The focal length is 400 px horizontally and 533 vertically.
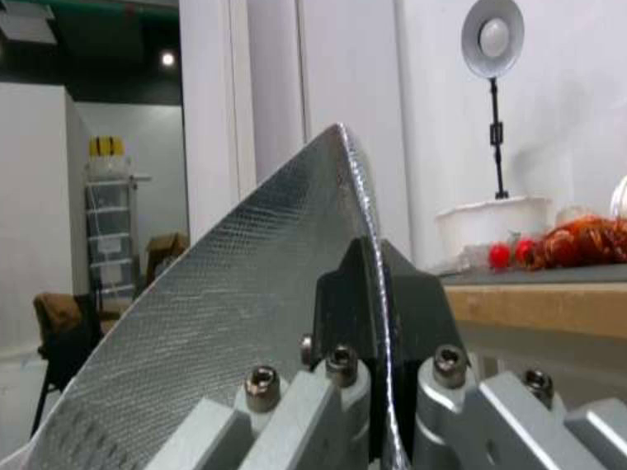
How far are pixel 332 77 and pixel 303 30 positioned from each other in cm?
16.0

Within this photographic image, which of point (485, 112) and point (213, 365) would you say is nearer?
point (213, 365)

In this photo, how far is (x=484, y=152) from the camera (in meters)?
1.22

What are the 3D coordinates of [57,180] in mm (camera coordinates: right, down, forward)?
(-1892, -304, 3094)

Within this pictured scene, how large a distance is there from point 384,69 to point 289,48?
37.8 cm

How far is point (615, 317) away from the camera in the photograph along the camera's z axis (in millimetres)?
213

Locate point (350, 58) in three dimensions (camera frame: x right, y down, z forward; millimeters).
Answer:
(142, -499, 1521)

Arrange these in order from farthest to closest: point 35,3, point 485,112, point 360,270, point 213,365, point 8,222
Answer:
point 35,3
point 8,222
point 485,112
point 213,365
point 360,270

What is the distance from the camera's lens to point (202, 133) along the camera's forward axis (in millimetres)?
1474

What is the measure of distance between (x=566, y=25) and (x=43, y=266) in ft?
10.93

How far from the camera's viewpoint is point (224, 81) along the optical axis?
127.0cm

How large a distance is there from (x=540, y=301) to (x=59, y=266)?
11.271 feet

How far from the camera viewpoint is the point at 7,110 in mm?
3019

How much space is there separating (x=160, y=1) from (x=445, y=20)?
3.55 m

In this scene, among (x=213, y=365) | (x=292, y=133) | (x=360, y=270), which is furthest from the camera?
(x=292, y=133)

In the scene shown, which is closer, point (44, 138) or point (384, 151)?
point (384, 151)

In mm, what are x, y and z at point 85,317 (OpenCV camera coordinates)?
(-1343, 369, 2445)

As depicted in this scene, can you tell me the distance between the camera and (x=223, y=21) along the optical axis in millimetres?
1260

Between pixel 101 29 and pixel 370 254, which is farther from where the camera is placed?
pixel 101 29

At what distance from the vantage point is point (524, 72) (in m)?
1.06

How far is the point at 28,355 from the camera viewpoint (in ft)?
9.45

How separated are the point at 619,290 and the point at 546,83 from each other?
95.5cm

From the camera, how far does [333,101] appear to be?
4.877 ft
